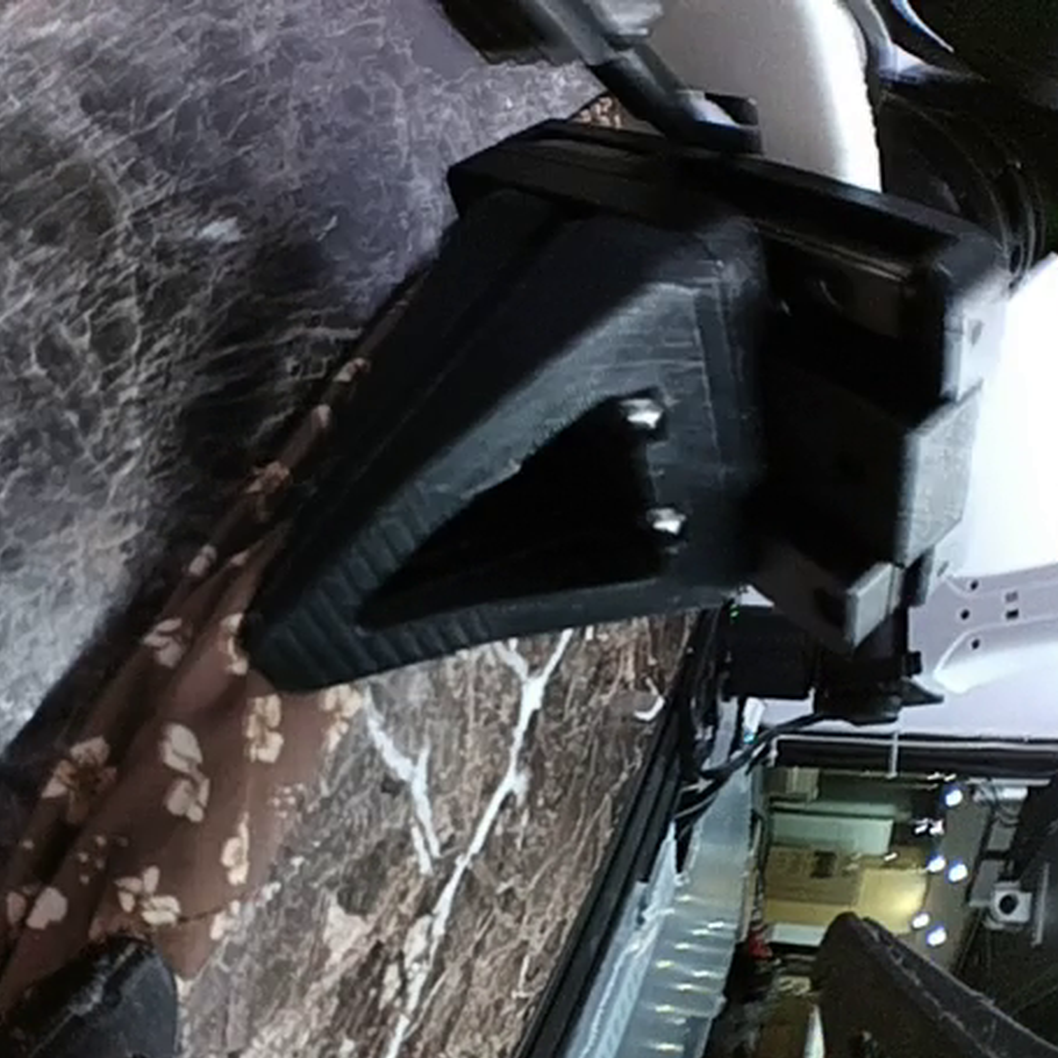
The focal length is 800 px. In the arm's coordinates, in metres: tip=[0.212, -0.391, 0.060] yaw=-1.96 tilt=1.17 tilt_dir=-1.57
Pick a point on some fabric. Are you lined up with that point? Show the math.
Fabric: at (154, 835)
Spot straight below the gripper: (244, 913)
Offset right in the image ~ -0.017 m
Offset up in the image ~ 0.019 m
Image right, in the arm's axes = (cos(yaw), sin(yaw)) = (cos(-1.96), sin(-1.96)) = (-0.379, -0.925)
Image up, in the arm's axes = (-sin(yaw), cos(yaw)) = (0.925, -0.379)
Move = offset right * image right + offset up * image up = -0.017 * (-0.379, -0.925) + 0.019 * (0.925, -0.379) = (0.024, 0.009) m
Target = tip + move = (0.212, -0.391) + (0.024, 0.009) = (0.236, -0.382) m
Length of the move = sqrt(0.024**2 + 0.009**2) = 0.026 m
Lined up (within 0.02 m)? 0.026 >= 0.02, so no
